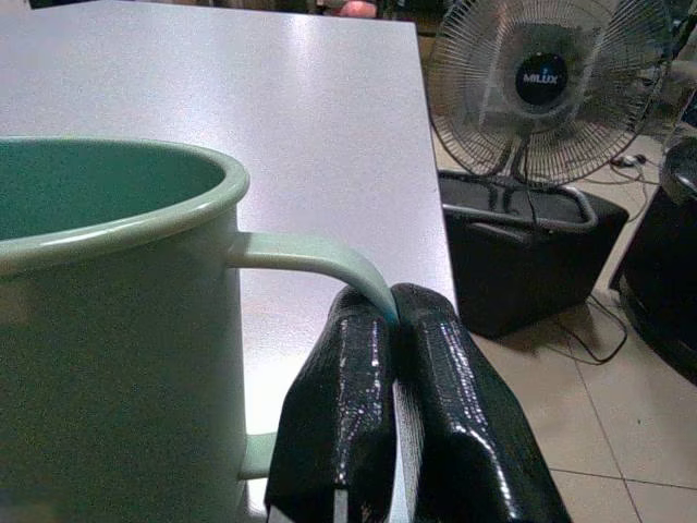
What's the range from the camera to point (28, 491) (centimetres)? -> It's 7.8 centimetres away.
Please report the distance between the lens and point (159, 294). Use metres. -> Estimated at 0.077 metres.
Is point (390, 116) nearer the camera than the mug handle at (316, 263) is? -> no
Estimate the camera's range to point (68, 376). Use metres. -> It's 0.073 metres away.
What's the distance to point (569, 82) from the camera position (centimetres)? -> It's 84.9 centimetres away.
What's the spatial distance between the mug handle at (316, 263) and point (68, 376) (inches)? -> It's about 1.8 inches.
